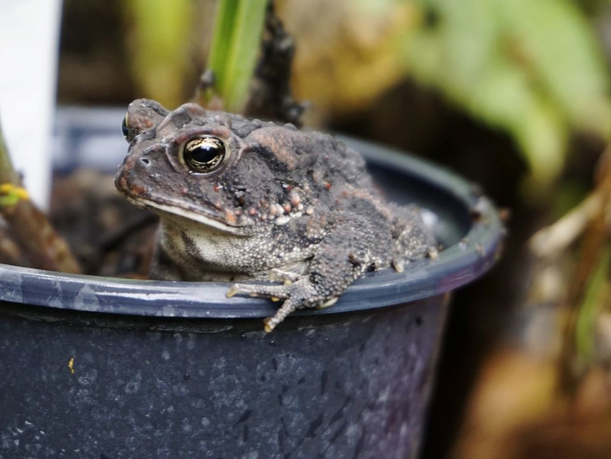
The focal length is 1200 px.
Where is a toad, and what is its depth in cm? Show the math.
Location: (261, 206)
Edge pixels: (125, 157), (433, 255)
Span in pixels = √((433 − 125)² + (255 − 157)²) = 323 px
Physical span ≈ 6.0 cm
Depth = focal length × physical span ÷ span in pixels = 1200 × 6.0 ÷ 323 = 22.3 cm
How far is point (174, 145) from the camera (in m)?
0.212
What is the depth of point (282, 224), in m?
0.224
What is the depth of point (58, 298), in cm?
20.1
